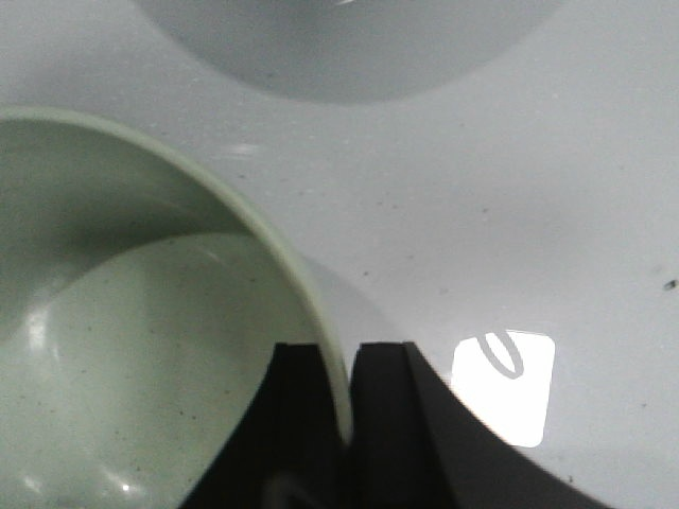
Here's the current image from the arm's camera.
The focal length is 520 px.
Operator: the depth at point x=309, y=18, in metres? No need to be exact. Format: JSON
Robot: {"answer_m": 0.17}
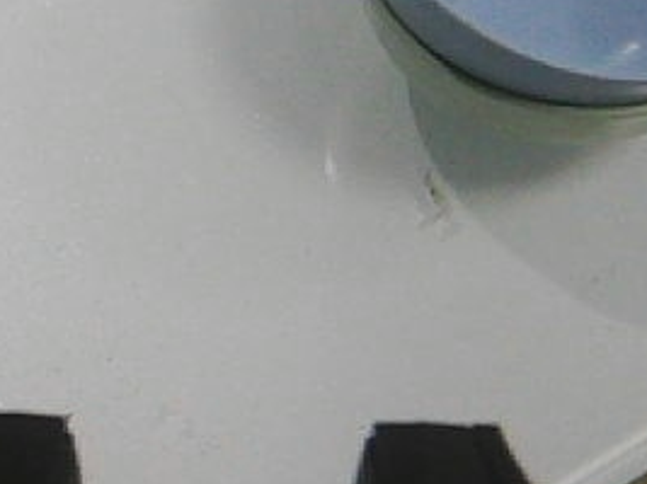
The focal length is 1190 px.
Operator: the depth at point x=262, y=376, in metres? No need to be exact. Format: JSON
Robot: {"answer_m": 0.35}
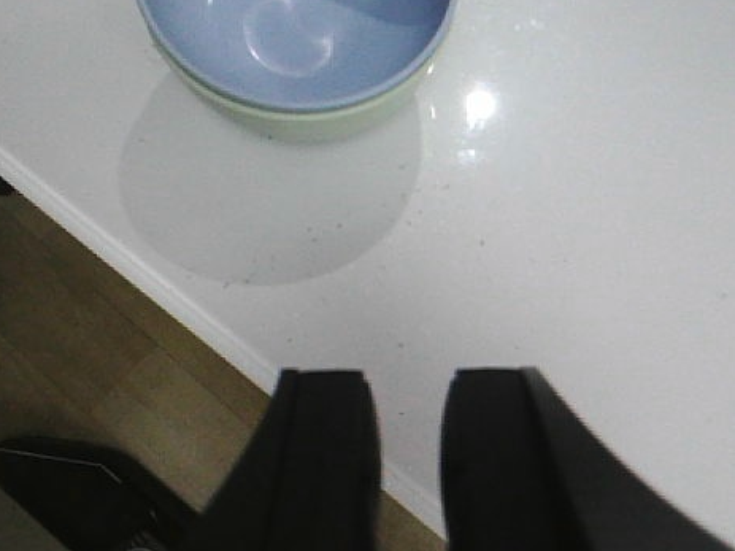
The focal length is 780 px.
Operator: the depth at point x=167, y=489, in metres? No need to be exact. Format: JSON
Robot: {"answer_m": 1.10}
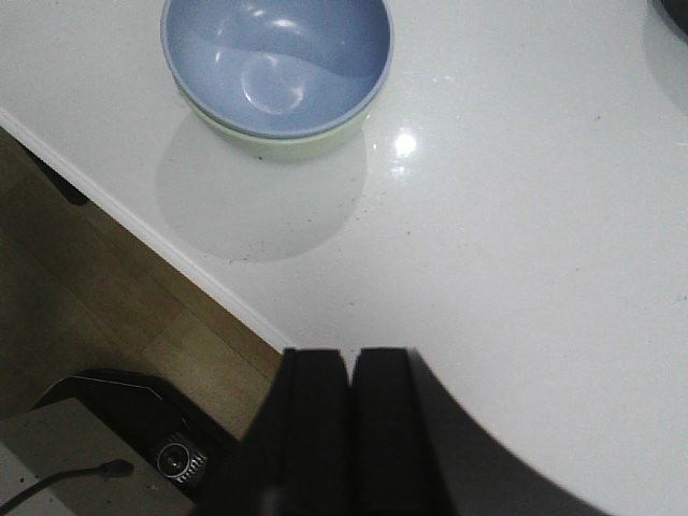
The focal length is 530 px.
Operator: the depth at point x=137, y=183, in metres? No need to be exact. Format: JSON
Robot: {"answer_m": 0.35}
